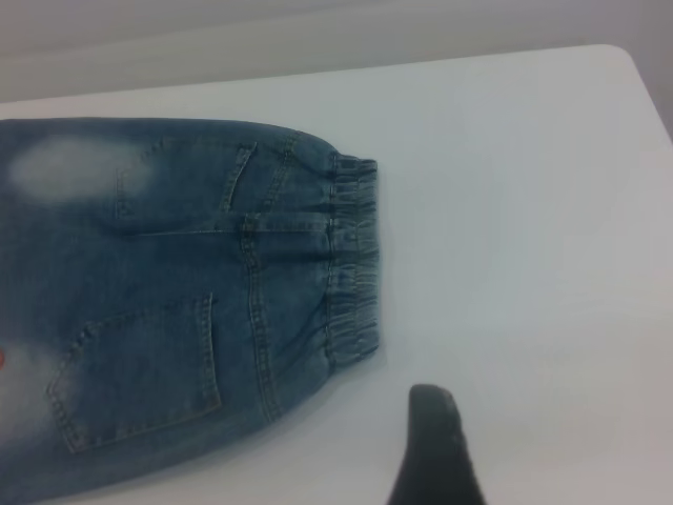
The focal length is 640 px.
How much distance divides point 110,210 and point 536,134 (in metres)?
0.420

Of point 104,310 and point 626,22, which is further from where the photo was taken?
point 626,22

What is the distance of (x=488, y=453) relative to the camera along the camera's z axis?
0.321 ft

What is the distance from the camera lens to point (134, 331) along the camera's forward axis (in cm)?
50.8

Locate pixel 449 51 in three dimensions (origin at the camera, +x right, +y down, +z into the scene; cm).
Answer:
(14.3, -25.1, 78.0)

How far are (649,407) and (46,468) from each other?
422 millimetres

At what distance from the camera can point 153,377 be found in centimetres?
48.2

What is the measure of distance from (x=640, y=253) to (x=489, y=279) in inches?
4.91

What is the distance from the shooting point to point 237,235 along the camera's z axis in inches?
22.29

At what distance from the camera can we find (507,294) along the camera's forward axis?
51.7 centimetres

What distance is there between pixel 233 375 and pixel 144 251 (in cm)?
16.1

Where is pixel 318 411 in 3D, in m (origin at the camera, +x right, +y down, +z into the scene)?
(-0.010, 0.113, 0.470)

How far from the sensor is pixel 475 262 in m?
0.540

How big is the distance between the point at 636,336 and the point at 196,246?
0.363 metres

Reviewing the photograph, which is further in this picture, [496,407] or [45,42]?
[45,42]

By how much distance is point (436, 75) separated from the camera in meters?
0.709

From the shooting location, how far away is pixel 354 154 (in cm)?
64.4

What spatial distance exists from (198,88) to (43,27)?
0.670 feet

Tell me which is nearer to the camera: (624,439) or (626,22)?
(624,439)

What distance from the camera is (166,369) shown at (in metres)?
0.485

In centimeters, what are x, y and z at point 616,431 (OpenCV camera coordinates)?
(19.4, 11.8, 43.8)
